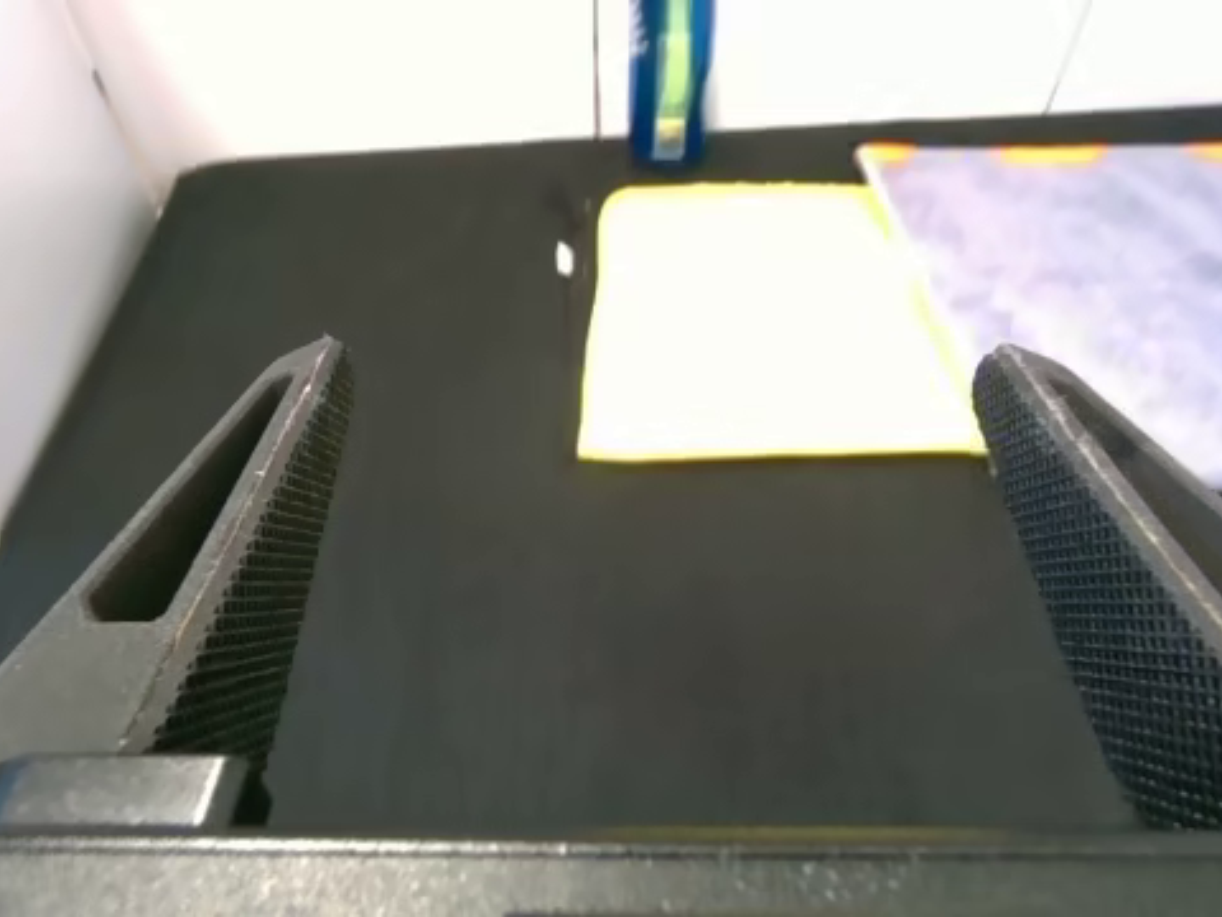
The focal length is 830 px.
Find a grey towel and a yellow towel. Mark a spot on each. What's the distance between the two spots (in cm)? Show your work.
Grey towel: pixel (1179, 281), depth ≈ 56.7 cm
Yellow towel: pixel (770, 324), depth ≈ 53.1 cm
Offset in the image plane ≈ 29.7 cm
Depth offset = 56.7 - 53.1 = 3.6 cm
Straight-line distance = √(offset in the image plane² + depth offset²) = √(29.7² + 3.6²) = 29.9 cm
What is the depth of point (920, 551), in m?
0.42
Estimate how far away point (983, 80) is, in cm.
68.5
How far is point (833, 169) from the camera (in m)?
0.65
